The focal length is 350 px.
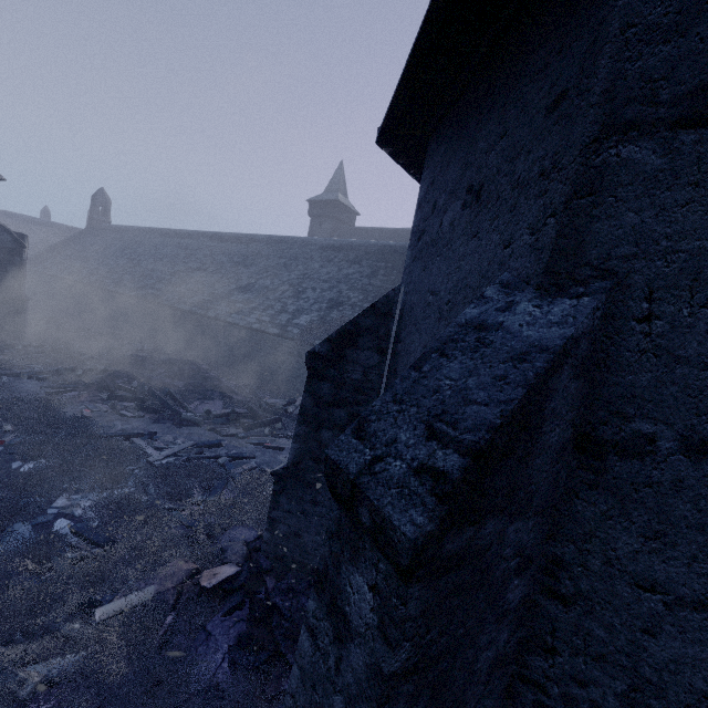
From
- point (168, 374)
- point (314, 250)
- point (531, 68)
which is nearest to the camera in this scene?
point (531, 68)

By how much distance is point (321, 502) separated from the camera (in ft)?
17.0

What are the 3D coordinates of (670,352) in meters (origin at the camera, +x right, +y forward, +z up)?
(1.44, 1.61, 0.01)

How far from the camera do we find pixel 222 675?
13.7 ft

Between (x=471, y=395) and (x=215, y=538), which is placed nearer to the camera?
(x=471, y=395)

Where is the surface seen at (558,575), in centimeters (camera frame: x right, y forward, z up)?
(107, 186, -116)

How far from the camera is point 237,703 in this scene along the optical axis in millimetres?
4004

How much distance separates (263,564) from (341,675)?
4.34 meters

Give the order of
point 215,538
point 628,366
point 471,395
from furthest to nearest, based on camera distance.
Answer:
1. point 215,538
2. point 628,366
3. point 471,395

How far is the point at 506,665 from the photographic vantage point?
191 centimetres

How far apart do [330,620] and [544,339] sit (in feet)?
5.47

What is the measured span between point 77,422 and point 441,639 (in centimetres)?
1201

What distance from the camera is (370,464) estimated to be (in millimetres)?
1557

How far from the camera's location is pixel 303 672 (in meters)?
1.83

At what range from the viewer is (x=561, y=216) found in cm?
185

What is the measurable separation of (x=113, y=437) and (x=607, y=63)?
11467 mm

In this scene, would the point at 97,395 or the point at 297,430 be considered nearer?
the point at 297,430

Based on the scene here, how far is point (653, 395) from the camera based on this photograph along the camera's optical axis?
5.39ft

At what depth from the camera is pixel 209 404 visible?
13297mm

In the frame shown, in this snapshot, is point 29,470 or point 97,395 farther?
point 97,395

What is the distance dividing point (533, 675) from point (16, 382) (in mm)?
16984

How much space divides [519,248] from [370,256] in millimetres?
19455

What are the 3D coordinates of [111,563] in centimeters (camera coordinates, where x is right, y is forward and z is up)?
(-375, 547, -324)
